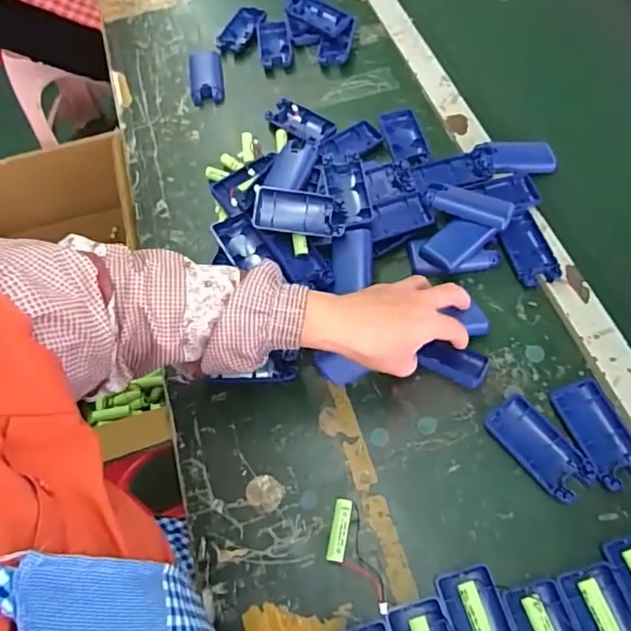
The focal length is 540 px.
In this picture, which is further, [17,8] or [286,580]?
[17,8]

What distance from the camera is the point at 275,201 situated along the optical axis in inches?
22.08

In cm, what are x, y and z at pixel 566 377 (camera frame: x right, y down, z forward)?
(23.7, 5.9, 49.7)

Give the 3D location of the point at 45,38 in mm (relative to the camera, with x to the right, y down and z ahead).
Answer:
(-599, -615, 1220)

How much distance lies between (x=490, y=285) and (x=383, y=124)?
266 mm

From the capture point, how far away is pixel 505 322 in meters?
0.535

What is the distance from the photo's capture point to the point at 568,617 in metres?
0.391

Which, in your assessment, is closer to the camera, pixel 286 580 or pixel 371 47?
pixel 286 580

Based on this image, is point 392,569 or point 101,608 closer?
point 101,608

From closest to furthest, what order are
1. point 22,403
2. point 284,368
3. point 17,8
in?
1. point 22,403
2. point 284,368
3. point 17,8

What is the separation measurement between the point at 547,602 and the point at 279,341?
11.23 inches

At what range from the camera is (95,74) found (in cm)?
128.9

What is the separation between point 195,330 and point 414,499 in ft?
0.772

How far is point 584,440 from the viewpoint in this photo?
462mm

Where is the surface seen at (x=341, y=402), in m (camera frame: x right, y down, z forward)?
(0.025, 0.084, 0.509)

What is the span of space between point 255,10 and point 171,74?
17.3 centimetres

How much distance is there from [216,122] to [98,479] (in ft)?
1.832

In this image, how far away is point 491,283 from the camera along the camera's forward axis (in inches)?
21.98

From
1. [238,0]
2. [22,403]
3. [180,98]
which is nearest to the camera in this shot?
[22,403]

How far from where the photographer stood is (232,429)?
508mm

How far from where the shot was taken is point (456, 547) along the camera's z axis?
17.06 inches

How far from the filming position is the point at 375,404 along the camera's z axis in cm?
50.4

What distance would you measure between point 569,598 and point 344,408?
0.235m
